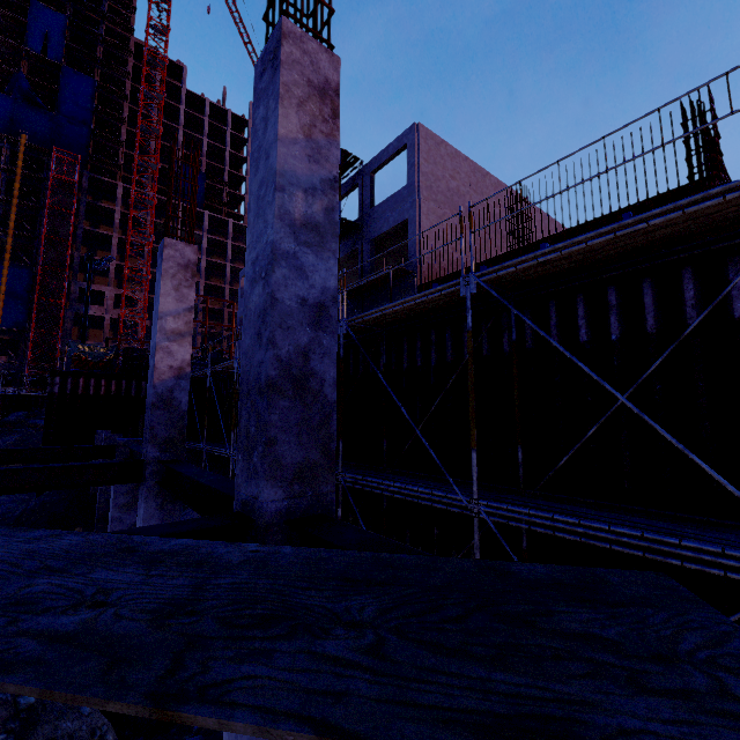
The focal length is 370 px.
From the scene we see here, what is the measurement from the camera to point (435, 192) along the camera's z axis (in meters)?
18.4

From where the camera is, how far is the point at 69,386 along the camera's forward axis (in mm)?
20438

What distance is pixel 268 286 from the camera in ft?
9.48

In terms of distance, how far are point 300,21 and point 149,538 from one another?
14.2ft

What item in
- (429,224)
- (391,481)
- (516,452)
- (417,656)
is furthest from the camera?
(429,224)

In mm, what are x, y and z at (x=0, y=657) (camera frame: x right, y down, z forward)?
(-1116, 868, 1118)

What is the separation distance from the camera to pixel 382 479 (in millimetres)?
8766

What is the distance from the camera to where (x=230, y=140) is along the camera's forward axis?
7275 cm

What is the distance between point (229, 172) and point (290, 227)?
8057 cm

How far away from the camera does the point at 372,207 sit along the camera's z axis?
2023cm

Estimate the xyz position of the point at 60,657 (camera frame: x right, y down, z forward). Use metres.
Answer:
(-0.93, 0.87, 1.12)

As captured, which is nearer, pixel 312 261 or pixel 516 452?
pixel 312 261

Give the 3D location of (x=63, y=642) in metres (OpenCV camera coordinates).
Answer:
(-0.99, 0.88, 1.19)

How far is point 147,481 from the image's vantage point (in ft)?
21.1

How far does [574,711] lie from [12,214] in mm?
65000

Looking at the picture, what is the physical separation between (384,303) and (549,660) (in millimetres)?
18197

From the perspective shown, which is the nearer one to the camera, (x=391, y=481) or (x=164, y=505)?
(x=164, y=505)

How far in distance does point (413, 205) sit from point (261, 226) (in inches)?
643

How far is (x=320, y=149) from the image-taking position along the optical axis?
3.27m

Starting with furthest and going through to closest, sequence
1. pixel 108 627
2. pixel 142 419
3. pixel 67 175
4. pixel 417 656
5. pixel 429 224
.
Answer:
1. pixel 67 175
2. pixel 142 419
3. pixel 429 224
4. pixel 108 627
5. pixel 417 656

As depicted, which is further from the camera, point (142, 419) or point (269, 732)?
point (142, 419)

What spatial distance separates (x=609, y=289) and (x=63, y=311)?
2315 inches

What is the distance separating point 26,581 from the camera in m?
1.64
